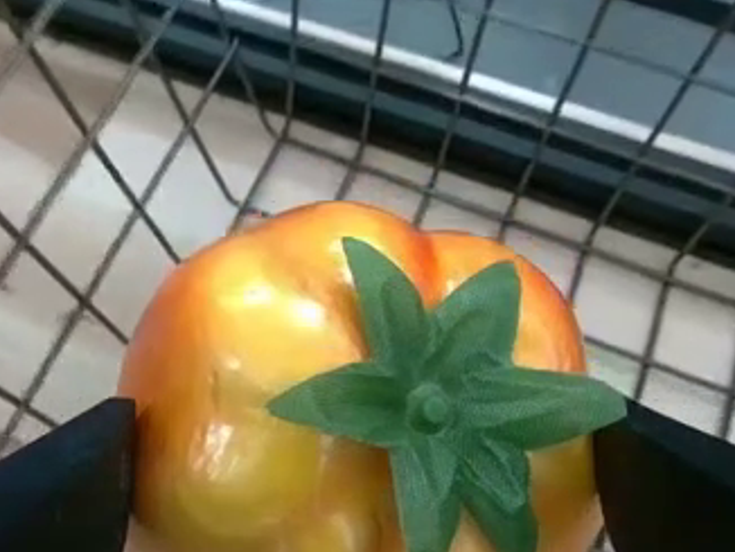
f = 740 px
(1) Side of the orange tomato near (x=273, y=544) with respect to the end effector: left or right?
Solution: Left
